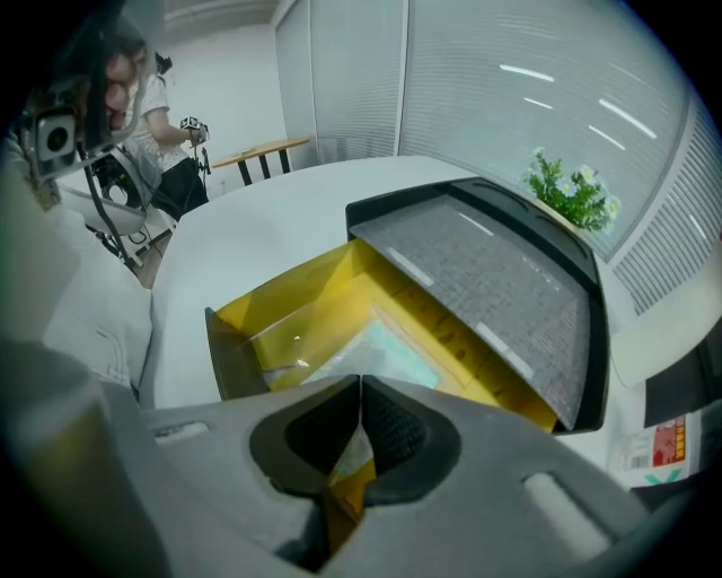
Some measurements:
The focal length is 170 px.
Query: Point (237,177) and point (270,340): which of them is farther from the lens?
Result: point (237,177)
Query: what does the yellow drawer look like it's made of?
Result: It looks like plastic.
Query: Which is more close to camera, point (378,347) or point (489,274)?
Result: point (489,274)
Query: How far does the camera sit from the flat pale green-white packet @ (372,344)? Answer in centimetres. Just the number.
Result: 12.8
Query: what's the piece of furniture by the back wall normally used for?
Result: sitting on or resting things on
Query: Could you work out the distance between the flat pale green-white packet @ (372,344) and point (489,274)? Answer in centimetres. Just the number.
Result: 9.8
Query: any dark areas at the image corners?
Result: Yes, the corners are black because of the wide fisheye-style view.
